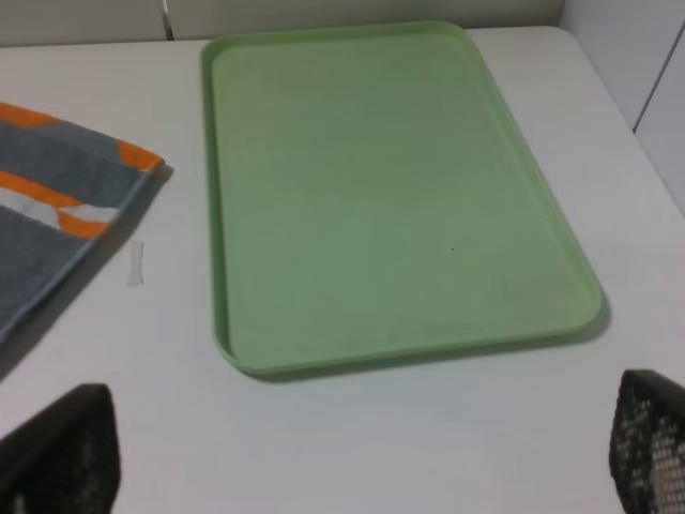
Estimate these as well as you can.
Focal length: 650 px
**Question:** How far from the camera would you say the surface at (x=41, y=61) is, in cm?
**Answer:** 59.2 cm

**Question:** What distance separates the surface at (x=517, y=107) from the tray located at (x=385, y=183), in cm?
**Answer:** 15.1 cm

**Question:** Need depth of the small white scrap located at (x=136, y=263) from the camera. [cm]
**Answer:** 45.5 cm

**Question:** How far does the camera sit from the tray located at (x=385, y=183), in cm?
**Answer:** 50.3 cm

